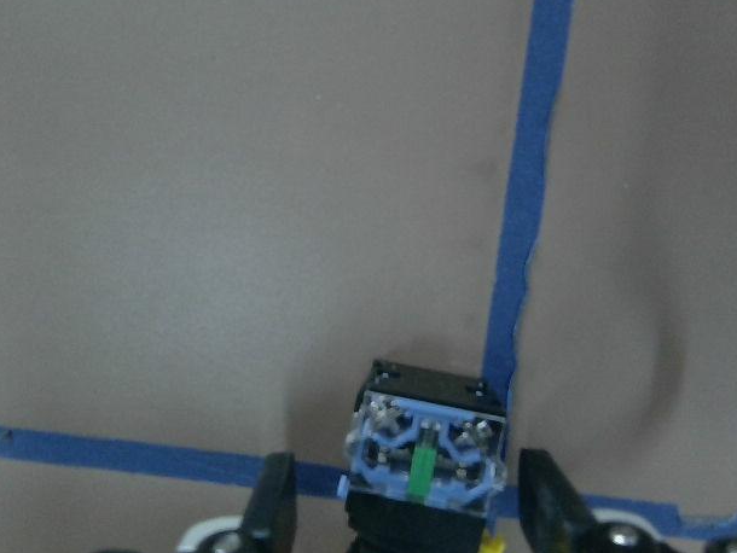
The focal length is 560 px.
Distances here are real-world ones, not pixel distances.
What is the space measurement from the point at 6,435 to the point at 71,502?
0.090ft

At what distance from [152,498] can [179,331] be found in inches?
2.00

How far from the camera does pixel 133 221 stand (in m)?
0.15

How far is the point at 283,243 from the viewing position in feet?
0.50

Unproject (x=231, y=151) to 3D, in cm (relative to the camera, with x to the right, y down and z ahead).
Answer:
(-3.6, -3.3, 14.9)

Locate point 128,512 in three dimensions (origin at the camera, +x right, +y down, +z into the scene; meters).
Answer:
(-0.070, 0.069, 0.163)

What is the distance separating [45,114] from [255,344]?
0.276 ft

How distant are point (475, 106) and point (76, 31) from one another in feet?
0.35

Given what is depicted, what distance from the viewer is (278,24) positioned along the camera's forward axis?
0.472ft

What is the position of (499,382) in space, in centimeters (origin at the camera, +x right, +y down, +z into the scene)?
(3.6, 2.9, 15.3)

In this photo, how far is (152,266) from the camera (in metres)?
0.15

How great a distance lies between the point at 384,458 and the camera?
12.8 centimetres

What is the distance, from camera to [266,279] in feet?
0.50

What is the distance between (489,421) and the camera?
12.5 cm

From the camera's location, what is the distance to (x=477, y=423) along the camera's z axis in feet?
0.41

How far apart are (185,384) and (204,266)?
0.03 m

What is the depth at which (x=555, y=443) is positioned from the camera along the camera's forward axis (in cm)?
15.4

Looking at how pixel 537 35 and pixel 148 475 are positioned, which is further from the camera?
pixel 148 475

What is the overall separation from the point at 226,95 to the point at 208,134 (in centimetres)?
1.1
